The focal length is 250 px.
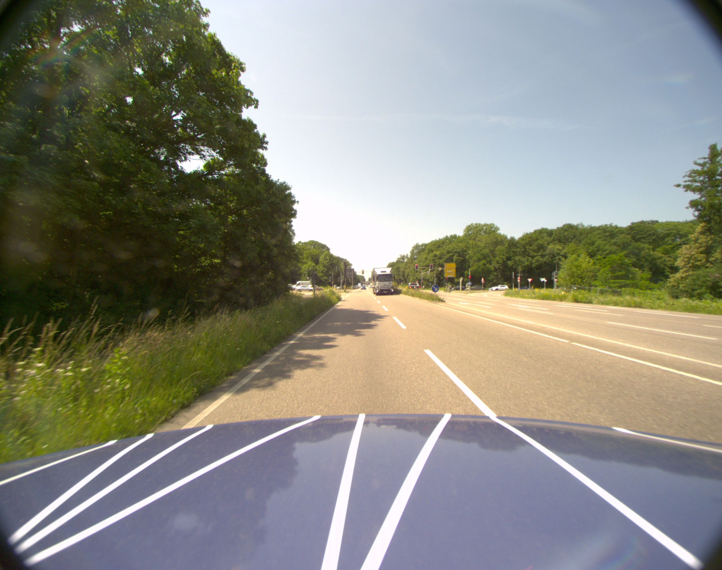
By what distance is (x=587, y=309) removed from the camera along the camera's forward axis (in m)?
18.2

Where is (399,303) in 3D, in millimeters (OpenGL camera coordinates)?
(3084, -1292, -21092)

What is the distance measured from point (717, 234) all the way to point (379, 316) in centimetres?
5407

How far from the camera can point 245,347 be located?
582 centimetres

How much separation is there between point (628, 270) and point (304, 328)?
190 feet

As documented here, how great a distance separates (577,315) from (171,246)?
19739 millimetres

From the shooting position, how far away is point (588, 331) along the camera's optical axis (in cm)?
874

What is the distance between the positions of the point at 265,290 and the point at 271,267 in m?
4.40

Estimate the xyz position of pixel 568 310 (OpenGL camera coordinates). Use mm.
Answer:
(13770, -1512, -16900)

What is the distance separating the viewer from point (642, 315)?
48.7 ft

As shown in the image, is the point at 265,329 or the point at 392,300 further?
the point at 392,300

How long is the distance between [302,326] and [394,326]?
358cm

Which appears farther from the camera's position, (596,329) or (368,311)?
(368,311)

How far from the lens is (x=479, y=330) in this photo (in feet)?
28.4

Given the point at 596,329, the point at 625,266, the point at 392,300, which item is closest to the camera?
the point at 596,329

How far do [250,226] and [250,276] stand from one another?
6280 millimetres

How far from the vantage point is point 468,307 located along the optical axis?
17.0 m

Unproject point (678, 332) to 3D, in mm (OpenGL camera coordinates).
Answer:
(11220, -1568, -8997)

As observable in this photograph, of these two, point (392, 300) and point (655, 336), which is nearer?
point (655, 336)

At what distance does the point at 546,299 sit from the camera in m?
29.0

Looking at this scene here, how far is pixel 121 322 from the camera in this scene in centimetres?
1062

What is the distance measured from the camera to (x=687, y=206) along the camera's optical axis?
36712 mm

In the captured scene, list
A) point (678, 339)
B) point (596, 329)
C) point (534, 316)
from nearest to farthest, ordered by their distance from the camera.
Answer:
point (678, 339) < point (596, 329) < point (534, 316)
